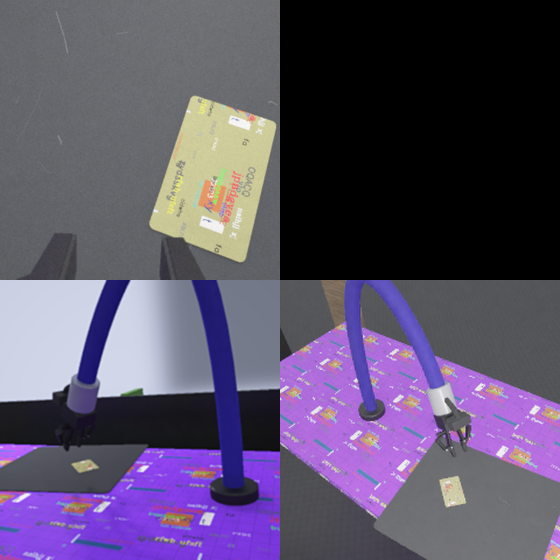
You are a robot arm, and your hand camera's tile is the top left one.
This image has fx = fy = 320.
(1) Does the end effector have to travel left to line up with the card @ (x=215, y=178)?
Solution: nope
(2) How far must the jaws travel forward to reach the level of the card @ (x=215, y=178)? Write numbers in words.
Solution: eight centimetres
